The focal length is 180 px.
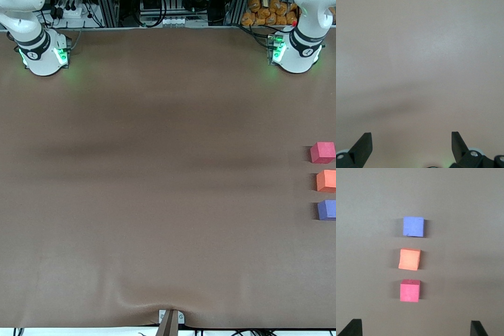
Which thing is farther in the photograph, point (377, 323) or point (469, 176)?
point (377, 323)

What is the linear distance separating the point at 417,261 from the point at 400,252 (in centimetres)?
6.0

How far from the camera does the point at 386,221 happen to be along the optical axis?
0.636m

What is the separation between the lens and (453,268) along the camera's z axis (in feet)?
2.095

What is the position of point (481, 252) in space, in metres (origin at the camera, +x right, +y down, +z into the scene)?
(0.211, 0.001, 0.627)

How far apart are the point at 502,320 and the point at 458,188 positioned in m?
0.492

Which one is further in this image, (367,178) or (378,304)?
(378,304)

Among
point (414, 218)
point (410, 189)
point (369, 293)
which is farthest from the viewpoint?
point (369, 293)

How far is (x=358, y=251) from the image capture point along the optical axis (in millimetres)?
651

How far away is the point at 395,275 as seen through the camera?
65.2 centimetres

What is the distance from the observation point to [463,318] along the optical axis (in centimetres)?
65.3

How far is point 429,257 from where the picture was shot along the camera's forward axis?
640 mm

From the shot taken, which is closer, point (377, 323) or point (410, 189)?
point (410, 189)

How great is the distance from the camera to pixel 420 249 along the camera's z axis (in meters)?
0.639

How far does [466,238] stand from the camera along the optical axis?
0.626 meters

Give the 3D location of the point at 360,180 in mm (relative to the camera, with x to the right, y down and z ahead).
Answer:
(-196, -237, 627)

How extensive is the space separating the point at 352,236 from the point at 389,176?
235 millimetres

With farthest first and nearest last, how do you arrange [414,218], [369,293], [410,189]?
1. [369,293]
2. [410,189]
3. [414,218]

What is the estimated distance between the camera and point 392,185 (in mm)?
623

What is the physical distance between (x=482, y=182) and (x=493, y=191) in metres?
0.047

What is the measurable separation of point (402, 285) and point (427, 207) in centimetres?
27.4

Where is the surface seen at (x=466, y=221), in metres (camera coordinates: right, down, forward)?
(0.157, -0.103, 0.621)

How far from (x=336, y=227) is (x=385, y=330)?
41.1 cm
